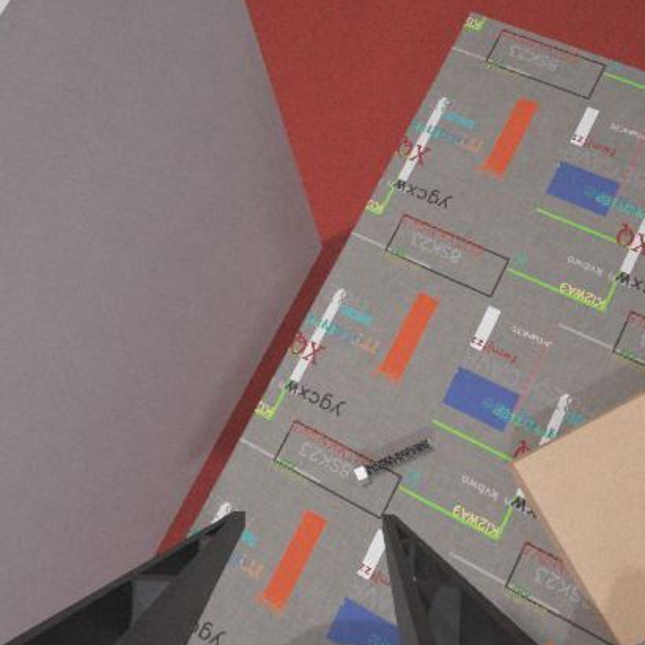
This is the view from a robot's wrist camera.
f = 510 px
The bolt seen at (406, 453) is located 26.7 cm from the end effector's fingertips.
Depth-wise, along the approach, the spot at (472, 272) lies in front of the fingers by 30.0 cm.
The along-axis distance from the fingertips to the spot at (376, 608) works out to 24.6 cm.
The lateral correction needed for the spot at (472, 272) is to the right.
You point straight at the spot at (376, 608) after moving 3.3 cm right and 15.0 cm down.
